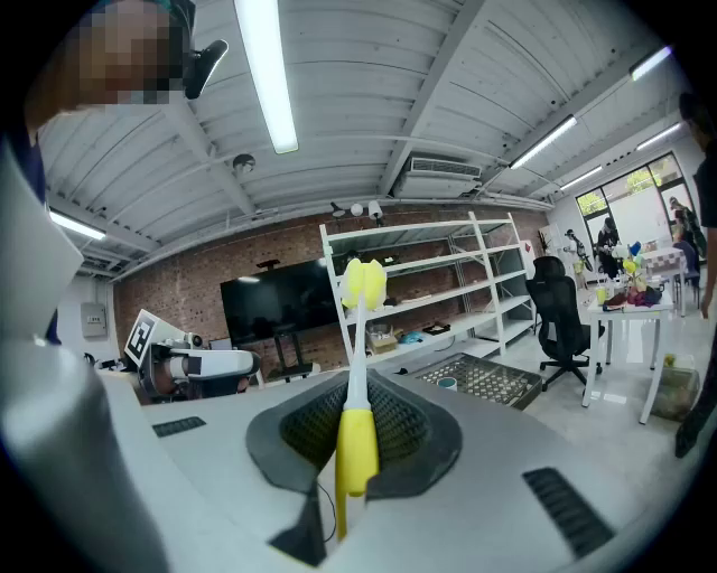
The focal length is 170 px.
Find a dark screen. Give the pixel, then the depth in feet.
(276, 299), 5.4 feet
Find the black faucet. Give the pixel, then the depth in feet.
This image doesn't seem to have a black faucet in it.
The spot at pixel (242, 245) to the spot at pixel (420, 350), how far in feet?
Roughly 9.6 feet.
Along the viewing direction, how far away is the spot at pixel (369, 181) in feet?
Somewhere near 7.6 feet.
